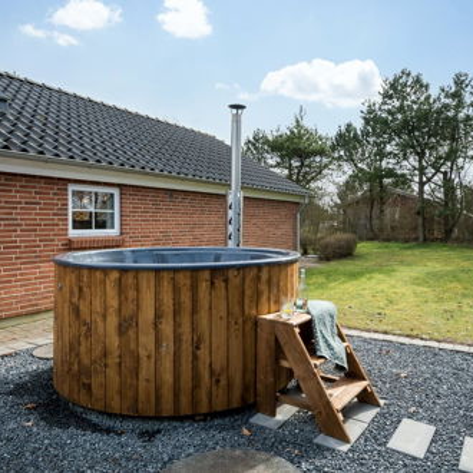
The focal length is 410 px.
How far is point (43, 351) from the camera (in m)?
4.531
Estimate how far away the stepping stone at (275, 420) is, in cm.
300.0
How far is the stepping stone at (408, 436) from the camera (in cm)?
273.2
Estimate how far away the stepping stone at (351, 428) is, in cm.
272.7
